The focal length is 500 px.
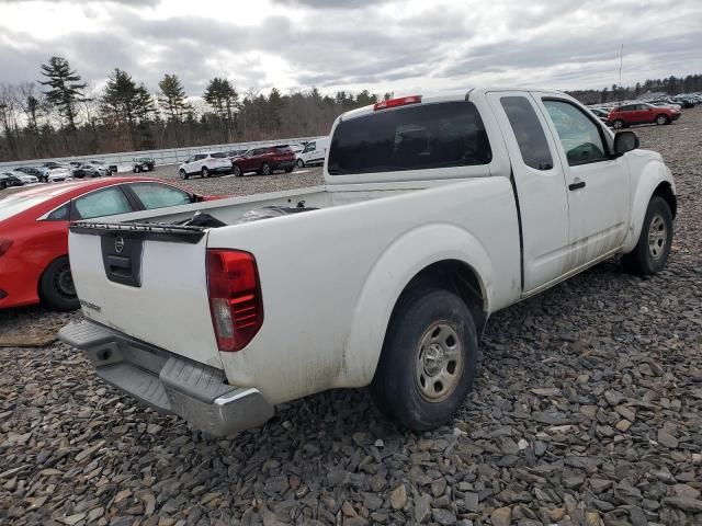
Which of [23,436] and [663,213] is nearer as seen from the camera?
[23,436]

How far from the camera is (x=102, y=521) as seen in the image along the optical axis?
248 cm

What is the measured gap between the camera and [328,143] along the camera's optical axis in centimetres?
455

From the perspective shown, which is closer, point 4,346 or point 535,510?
point 535,510

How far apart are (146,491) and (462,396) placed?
1815 millimetres

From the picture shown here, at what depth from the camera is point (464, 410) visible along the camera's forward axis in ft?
10.1

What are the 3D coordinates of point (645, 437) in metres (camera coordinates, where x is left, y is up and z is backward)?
(-1.58, -0.94, -2.69)

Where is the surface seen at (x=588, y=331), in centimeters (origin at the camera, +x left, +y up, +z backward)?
(-190, -55, -403)

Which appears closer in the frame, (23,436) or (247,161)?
(23,436)

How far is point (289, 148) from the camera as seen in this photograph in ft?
96.1

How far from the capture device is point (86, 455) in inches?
119

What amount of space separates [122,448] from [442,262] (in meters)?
2.24

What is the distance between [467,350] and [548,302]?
6.71 feet

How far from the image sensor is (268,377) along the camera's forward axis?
220 cm

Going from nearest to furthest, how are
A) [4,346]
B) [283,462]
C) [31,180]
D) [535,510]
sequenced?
[535,510], [283,462], [4,346], [31,180]

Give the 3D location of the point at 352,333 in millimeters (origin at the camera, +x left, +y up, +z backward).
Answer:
(-8, -336, -2391)

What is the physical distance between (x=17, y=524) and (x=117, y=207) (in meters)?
4.37

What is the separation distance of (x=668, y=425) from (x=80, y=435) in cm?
354

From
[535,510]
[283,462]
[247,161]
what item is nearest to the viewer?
[535,510]

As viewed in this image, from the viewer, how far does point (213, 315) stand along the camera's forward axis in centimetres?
211

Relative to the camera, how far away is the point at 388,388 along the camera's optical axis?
260cm

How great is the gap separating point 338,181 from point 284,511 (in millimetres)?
2779

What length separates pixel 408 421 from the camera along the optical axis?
270 cm
